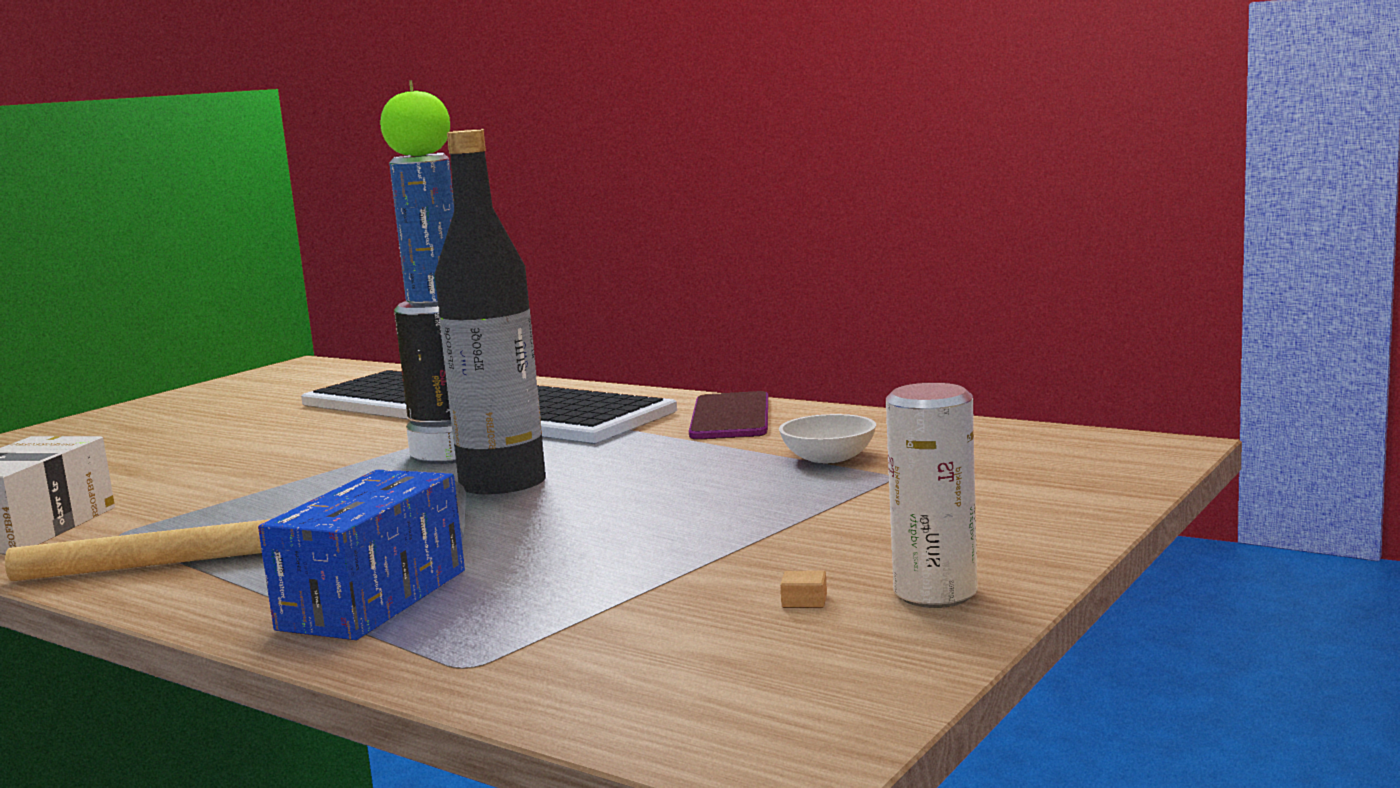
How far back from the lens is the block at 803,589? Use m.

0.86 m

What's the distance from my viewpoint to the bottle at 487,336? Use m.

1.12 m

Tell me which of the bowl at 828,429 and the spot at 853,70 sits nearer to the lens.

the bowl at 828,429

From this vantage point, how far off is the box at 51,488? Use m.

1.12 m

